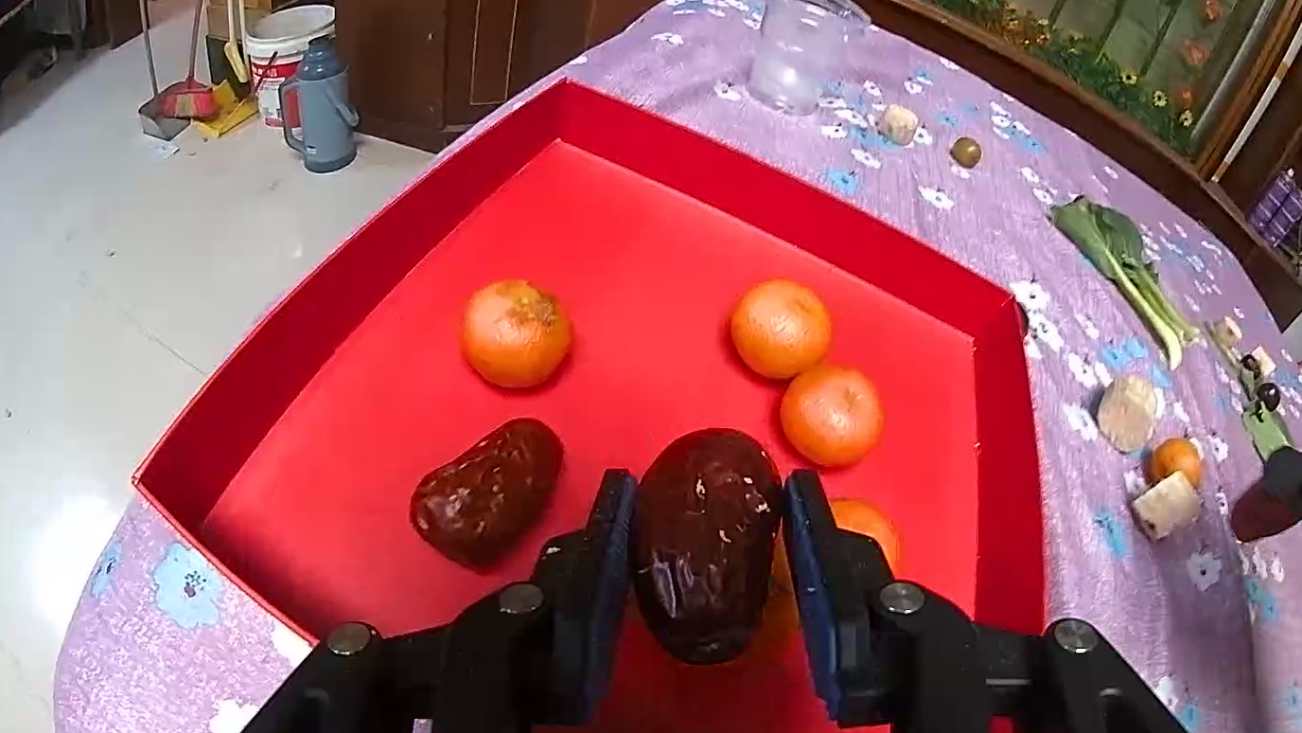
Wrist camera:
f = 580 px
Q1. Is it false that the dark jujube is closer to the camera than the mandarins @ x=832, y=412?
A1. no

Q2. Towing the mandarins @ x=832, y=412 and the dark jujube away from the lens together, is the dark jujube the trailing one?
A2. yes

